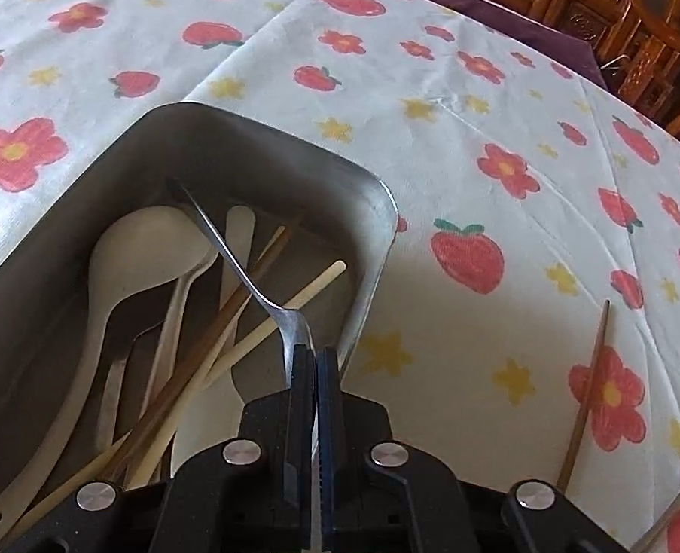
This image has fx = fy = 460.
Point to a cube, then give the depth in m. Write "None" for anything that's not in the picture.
None
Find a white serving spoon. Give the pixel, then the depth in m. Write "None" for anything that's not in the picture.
(x=143, y=251), 0.176 m
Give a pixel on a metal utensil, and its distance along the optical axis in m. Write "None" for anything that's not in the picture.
(x=233, y=259), 0.204 m
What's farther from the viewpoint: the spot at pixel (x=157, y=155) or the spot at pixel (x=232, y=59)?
Checking the spot at pixel (x=157, y=155) against the spot at pixel (x=232, y=59), the farther from the camera turns out to be the spot at pixel (x=232, y=59).
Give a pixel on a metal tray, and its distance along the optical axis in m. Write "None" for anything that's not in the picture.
(x=238, y=125), 0.202 m
